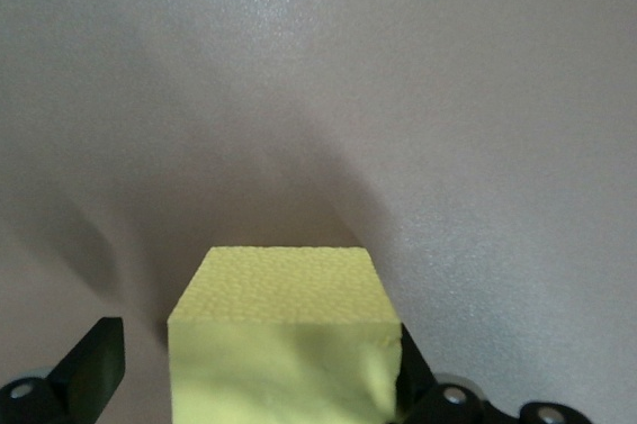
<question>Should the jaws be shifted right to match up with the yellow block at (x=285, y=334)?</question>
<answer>yes</answer>
